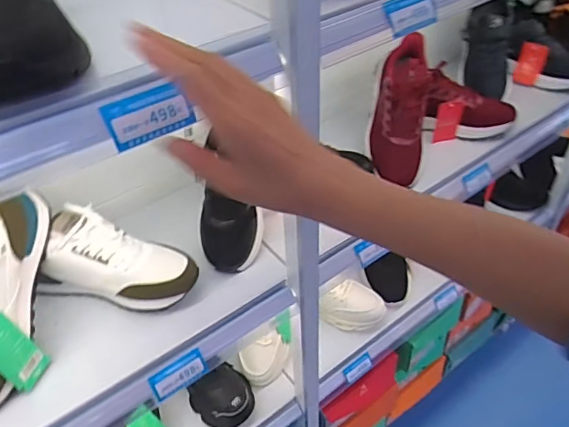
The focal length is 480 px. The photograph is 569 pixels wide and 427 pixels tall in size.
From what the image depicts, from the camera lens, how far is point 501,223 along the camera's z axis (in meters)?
0.335

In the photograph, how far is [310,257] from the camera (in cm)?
67.2

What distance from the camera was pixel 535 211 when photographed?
138.5 cm

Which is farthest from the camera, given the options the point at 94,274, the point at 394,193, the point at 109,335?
the point at 109,335

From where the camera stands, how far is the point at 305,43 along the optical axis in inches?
17.93

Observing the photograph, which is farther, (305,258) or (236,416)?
(236,416)

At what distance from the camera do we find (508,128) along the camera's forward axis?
2.920 ft

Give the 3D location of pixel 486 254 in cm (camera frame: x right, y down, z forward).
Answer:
(14.3, 2.9, 34.4)

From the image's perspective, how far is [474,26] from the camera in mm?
1001

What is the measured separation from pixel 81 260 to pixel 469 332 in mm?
1065

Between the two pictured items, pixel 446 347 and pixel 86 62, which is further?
pixel 446 347

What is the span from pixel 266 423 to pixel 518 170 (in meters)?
0.977

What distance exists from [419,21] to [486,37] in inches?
20.68

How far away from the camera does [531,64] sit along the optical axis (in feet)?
3.464

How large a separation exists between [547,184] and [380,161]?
686 mm

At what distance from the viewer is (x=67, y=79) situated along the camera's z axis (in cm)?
37.3

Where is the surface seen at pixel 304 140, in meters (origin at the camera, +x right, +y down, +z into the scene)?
(0.013, -0.047, 0.315)

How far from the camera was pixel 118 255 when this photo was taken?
65.5 centimetres

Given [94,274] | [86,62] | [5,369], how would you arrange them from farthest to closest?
[94,274] > [5,369] > [86,62]

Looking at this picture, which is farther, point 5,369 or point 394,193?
point 5,369

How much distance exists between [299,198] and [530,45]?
97.4 centimetres

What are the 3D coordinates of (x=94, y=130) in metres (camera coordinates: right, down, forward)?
(-0.154, -0.067, 0.393)

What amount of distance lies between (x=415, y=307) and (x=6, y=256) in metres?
0.860
